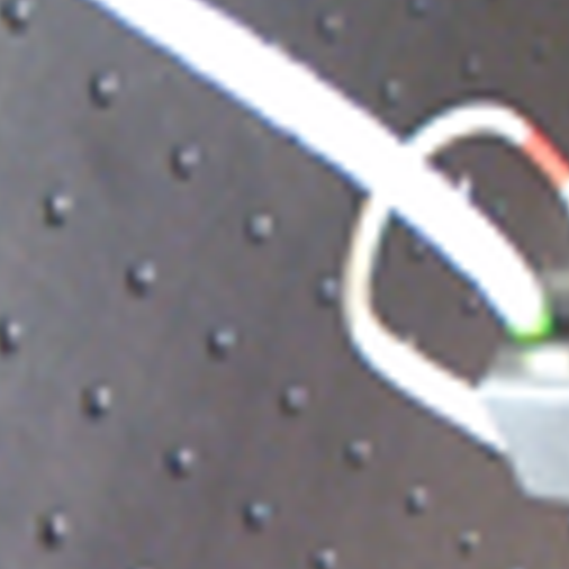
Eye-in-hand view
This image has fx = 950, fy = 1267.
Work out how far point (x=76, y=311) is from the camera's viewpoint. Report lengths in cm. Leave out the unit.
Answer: 21.3
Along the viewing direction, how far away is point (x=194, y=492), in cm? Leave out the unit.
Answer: 22.8
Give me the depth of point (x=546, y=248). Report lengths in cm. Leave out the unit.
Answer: 30.6
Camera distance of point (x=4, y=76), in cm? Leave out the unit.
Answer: 20.4
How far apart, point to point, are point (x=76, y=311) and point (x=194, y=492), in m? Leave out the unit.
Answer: 0.045
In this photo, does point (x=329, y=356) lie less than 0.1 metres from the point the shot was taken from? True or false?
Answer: false
